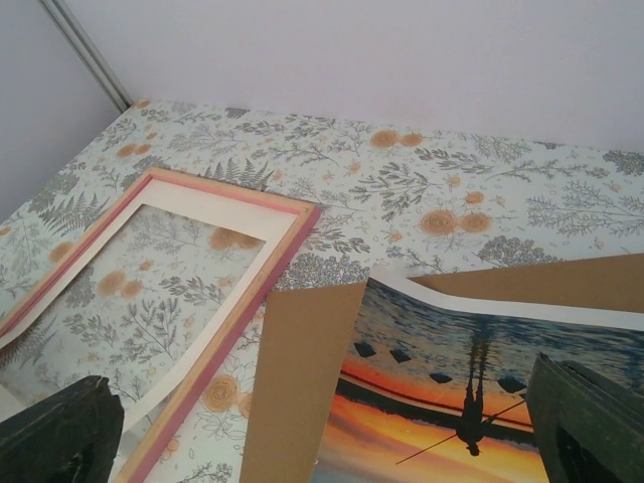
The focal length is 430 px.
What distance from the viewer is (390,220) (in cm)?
52.6

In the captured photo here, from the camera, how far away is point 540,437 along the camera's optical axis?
9.1cm

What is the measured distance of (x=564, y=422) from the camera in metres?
0.082

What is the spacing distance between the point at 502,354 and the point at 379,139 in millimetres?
356

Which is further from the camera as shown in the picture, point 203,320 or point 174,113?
point 174,113

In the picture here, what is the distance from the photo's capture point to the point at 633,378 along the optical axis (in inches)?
13.67

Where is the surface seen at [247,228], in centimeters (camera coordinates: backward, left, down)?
(-58.5, 10.2, -1.7)

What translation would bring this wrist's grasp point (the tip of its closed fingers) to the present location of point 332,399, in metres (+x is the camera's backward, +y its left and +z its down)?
(-0.307, -0.009, 0.113)

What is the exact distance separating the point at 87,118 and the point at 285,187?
1.850 feet

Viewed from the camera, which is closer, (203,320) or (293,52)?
(203,320)

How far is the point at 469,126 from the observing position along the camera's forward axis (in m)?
0.580

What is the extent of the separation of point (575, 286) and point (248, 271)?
0.356 m

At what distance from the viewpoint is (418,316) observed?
420 mm

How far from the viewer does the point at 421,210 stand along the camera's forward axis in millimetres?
524

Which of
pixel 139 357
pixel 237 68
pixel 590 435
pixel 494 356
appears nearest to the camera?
pixel 590 435

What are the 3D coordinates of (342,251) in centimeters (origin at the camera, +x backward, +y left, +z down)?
(-51.7, -2.4, 1.1)

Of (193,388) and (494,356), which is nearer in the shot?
(494,356)

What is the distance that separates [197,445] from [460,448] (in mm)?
244

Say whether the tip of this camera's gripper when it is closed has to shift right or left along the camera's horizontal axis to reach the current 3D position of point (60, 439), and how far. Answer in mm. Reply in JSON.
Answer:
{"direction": "left", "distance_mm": 47}

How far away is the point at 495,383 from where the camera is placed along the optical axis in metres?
0.372

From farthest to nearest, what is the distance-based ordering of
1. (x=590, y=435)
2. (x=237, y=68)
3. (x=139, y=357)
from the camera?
(x=237, y=68)
(x=139, y=357)
(x=590, y=435)

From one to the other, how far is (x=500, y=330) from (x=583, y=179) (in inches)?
8.58

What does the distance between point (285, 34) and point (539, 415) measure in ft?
2.034

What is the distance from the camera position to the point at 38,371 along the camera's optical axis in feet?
1.726

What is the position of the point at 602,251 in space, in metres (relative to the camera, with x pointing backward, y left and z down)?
(-0.428, -0.277, 0.009)

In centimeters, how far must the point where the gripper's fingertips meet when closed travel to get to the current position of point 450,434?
31.0

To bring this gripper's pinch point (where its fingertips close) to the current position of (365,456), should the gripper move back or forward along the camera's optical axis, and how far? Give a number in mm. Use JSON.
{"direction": "forward", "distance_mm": 263}
